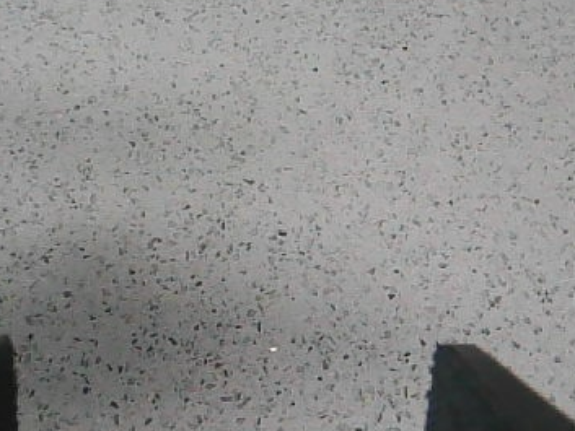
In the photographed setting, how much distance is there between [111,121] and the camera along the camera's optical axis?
30.3cm

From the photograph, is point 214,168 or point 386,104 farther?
point 386,104

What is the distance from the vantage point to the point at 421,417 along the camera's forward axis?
114 millimetres

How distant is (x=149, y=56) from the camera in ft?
1.04

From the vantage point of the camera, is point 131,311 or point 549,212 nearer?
point 131,311

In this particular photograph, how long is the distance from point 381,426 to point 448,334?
0.04m

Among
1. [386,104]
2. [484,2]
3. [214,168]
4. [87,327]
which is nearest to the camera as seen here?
[87,327]

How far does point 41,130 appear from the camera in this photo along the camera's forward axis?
0.30 metres

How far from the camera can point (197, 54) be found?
0.32 m

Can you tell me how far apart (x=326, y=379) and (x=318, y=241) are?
0.05 m

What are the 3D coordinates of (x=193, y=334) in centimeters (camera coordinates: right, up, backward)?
(-3.2, -4.1, -27.4)

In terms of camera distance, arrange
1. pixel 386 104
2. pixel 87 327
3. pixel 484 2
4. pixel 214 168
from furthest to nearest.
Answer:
1. pixel 484 2
2. pixel 386 104
3. pixel 214 168
4. pixel 87 327

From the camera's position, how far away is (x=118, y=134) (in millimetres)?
301

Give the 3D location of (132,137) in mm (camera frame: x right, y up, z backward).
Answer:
(-59, 30, -301)

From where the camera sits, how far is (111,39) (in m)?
0.32

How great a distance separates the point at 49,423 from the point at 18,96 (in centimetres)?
12.5

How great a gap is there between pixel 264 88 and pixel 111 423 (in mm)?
142

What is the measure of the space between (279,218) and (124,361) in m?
0.08

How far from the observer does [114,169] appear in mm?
295

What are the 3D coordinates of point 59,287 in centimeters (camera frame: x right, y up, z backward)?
(-7.9, -2.5, -27.4)

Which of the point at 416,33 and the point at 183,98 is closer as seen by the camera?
the point at 183,98

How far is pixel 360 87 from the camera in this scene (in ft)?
1.07

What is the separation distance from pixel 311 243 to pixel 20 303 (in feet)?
0.35
